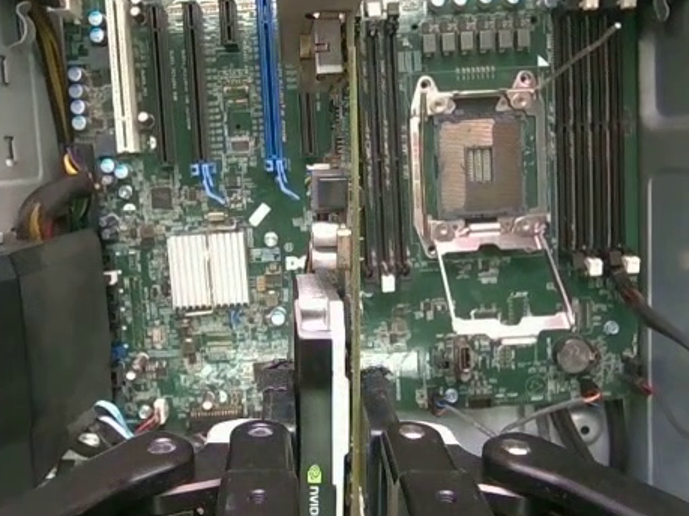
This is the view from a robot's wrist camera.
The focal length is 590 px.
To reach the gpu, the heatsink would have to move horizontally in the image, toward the right.
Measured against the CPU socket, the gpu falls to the left in the image.
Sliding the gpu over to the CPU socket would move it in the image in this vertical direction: up.
